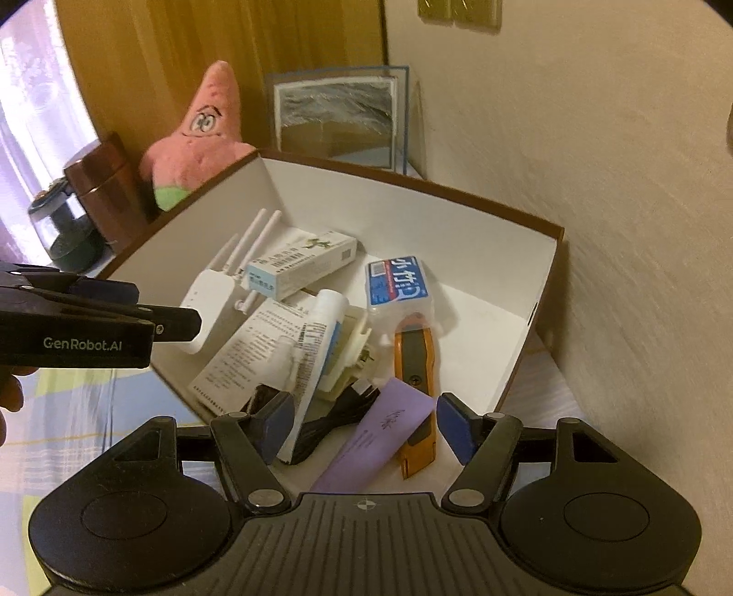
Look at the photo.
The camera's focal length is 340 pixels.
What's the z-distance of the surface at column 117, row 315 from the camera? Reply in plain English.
The range from the camera to the surface at column 117, row 315 is 115 millimetres.

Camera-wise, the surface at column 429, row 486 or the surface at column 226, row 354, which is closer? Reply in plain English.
Between the surface at column 429, row 486 and the surface at column 226, row 354, the one that comes first in depth is the surface at column 429, row 486.

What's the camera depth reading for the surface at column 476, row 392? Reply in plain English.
Along the camera's viewing axis, the surface at column 476, row 392 is 276 millimetres out.

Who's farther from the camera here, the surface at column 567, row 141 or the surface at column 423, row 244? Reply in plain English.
Of the two, the surface at column 567, row 141 and the surface at column 423, row 244, the farther is the surface at column 423, row 244.

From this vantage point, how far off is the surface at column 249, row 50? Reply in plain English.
Measured from the camera, the surface at column 249, row 50 is 379 millimetres away.

